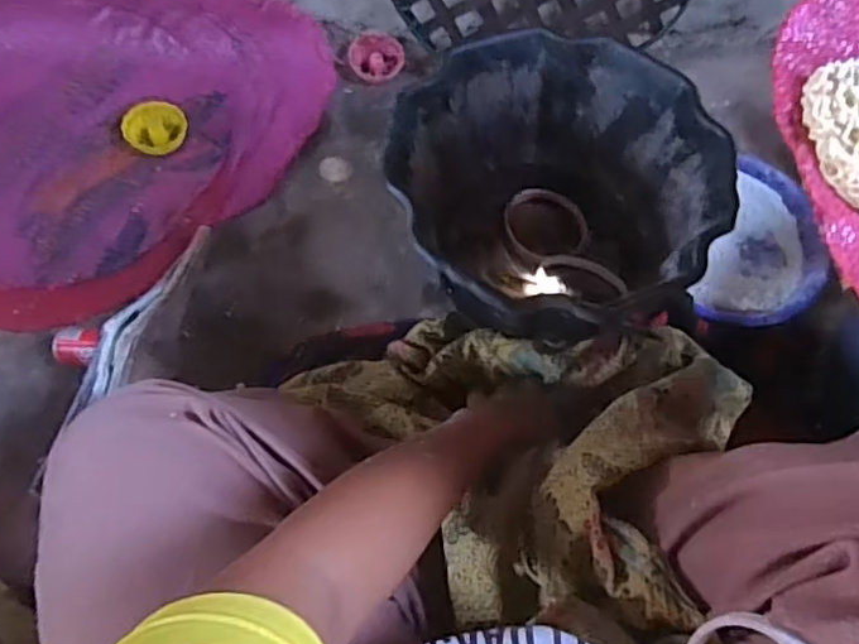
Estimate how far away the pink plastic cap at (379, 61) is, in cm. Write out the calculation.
Edge pixels: (344, 58), (406, 58)
Physical size ≈ 7.3 cm
Size in pixels = 406 - 344 = 62 px
Focal length ≈ 730 px
Distance = focal length × physical size / size in pixels = 730 × 7.3 / 62 = 86.0 cm
